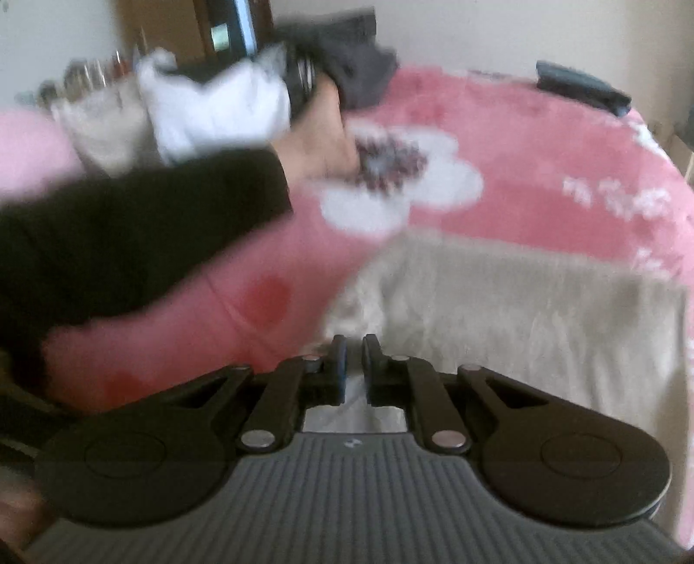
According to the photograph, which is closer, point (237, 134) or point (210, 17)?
point (237, 134)

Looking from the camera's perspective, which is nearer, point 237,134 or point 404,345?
point 404,345

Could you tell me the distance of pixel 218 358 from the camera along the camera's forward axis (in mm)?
207

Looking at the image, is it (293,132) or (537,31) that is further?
(537,31)

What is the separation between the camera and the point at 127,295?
223 mm

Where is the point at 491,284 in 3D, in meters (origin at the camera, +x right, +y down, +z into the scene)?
(0.077, 0.007, 0.169)

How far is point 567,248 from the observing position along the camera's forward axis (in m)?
0.233

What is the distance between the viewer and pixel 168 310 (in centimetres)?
24.4

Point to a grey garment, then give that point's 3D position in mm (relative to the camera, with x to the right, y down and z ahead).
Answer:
(360, 73), at (12, -333, 469)

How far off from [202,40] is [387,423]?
8.025 ft

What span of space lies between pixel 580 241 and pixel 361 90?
0.416 m

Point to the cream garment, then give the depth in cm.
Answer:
[541, 312], 15.2 cm

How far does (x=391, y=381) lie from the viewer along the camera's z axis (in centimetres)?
9.2

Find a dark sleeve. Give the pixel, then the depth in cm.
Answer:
(130, 243), 21.4 cm

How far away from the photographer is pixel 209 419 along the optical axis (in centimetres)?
6.1

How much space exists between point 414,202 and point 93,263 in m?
0.298

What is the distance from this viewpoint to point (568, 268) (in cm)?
16.1

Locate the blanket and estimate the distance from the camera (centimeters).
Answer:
[521,173], 32.3 centimeters

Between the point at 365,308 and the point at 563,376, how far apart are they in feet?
0.345

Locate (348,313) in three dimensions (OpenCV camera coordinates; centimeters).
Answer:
(-0.3, 1.9, 14.8)

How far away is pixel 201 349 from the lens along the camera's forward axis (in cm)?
21.4

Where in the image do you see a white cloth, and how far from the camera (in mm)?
[217,109], 364 mm
